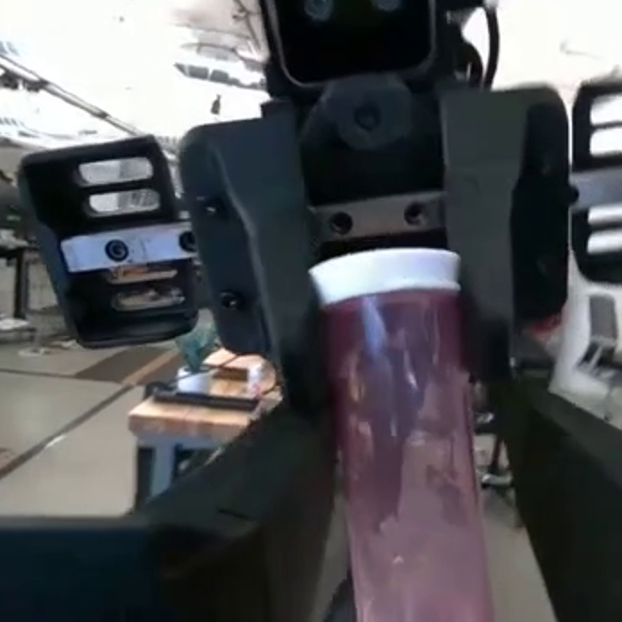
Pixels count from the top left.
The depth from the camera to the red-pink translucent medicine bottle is 105 millimeters.
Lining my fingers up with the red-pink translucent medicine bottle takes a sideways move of 8 millimeters left.
